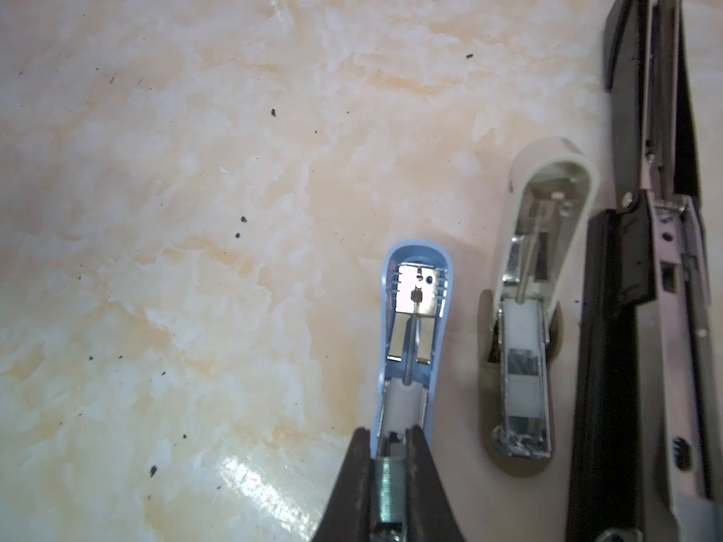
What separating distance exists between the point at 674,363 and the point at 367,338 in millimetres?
113

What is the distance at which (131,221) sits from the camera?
0.654ft

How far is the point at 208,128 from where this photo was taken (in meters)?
0.213

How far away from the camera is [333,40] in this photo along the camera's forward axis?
8.60 inches

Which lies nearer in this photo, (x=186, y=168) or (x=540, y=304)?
(x=540, y=304)

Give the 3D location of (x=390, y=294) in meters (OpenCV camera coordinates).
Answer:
(0.012, 0.009, 0.119)

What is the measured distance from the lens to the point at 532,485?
0.368ft

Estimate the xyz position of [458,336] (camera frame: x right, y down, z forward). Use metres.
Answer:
(0.045, 0.028, 0.136)

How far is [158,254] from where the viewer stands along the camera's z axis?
0.613ft

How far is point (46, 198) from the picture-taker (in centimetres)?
22.0

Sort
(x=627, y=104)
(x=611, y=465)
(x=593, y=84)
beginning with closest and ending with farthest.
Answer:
(x=611, y=465) < (x=627, y=104) < (x=593, y=84)

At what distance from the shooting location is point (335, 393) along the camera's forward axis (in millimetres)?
141

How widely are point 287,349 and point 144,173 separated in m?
0.153

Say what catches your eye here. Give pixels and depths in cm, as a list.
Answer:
- cream stapler (544, 224): 9.7 cm
- blue stapler (415, 301): 11.4 cm
- grey strip (388, 488): 7.3 cm

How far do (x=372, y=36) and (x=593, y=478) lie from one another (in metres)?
0.260

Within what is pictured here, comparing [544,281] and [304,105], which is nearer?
[544,281]

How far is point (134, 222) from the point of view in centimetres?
19.8

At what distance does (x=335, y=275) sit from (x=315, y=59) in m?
0.152
